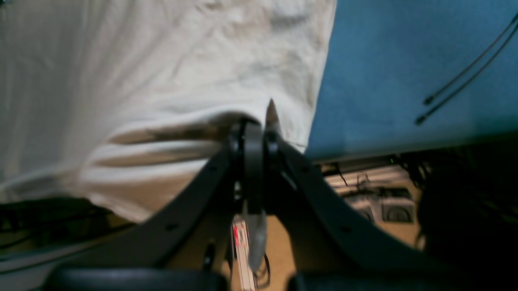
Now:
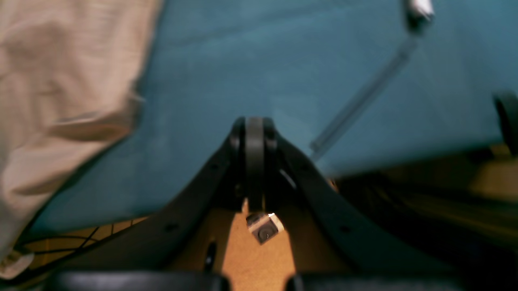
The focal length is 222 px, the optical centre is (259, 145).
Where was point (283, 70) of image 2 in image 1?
[377, 12]
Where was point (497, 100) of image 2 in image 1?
out of view
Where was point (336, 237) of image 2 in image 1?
on the gripper
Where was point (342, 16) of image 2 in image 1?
out of view
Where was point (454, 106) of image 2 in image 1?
out of view
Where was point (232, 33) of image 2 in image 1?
out of view
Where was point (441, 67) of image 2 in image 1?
out of view
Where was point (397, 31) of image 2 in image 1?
out of view
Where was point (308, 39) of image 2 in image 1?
out of view
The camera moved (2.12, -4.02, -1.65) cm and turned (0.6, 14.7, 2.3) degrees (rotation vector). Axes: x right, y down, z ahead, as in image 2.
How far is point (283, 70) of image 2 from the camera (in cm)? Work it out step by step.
Same point in image 1: (377, 12)
Lens distortion: small
Without the rotation = (377, 12) rotated by (-0.6, -14.7, -2.3) degrees = (306, 24)
Shift in y = 24 - 70 = -46 px
Pixels from centre = 24 - 145 = -121 px
Depth = (focal length · move down - pixels from centre · move ahead) / shift = (222 · (-4.02) - (-121) · (-1.65)) / (-46) = (-892.44 - 199.65) / (-46) = -1092.09 / (-46) = 23.7 cm
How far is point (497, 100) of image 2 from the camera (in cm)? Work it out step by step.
Same point in image 1: out of view, so can't triangulate
Estimated depth ≈ 22.0 cm
